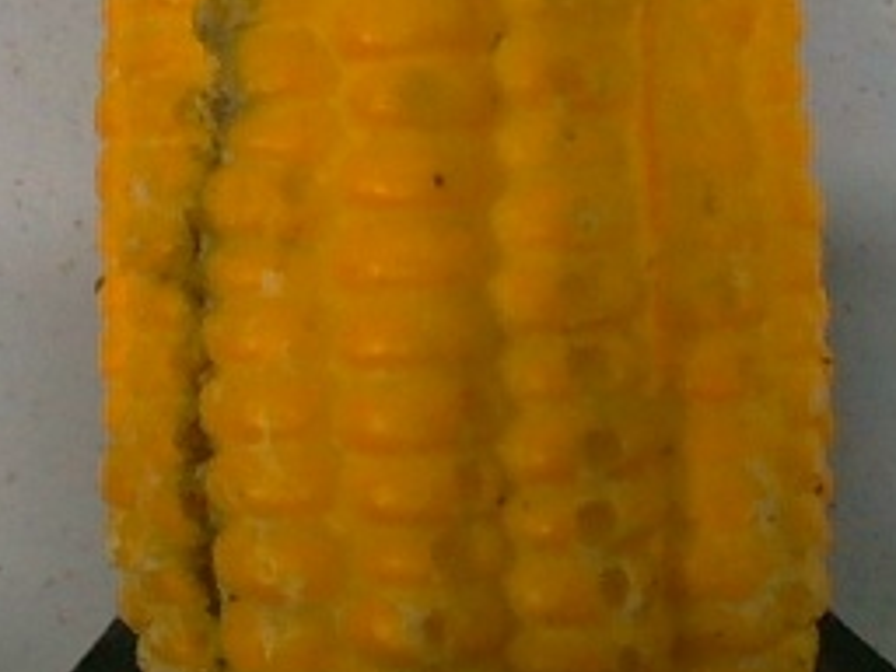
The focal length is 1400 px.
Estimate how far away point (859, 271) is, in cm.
11.9
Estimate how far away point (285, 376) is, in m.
0.071
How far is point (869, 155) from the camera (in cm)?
11.8
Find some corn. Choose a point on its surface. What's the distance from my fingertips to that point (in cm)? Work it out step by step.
Where the fingertips would meet: at (429, 606), depth ≈ 10.0 cm
Corn: at (470, 488), depth ≈ 7.0 cm
Forward = object depth - fingertip depth = 7.0 - 10.0 = -3.0 cm
Right of the fingertips ≈ 0.0 cm
Down from the fingertips ≈ -1.3 cm
Distance = √(forward² + right² + down²) = √((-3.0)² + 0.0² + (-1.3)²) = 3.3 cm
